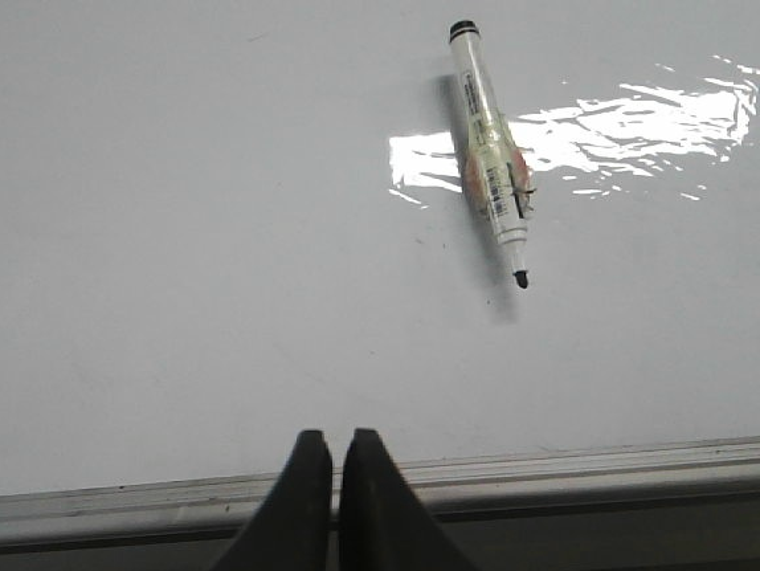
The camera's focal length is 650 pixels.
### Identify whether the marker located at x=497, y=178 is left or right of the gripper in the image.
To grasp the marker located at x=497, y=178, the jaws have to slide right.

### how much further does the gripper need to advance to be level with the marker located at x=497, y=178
Projected onto the approach axis, the distance from the fingertips to the marker located at x=497, y=178 comes to 201 mm.

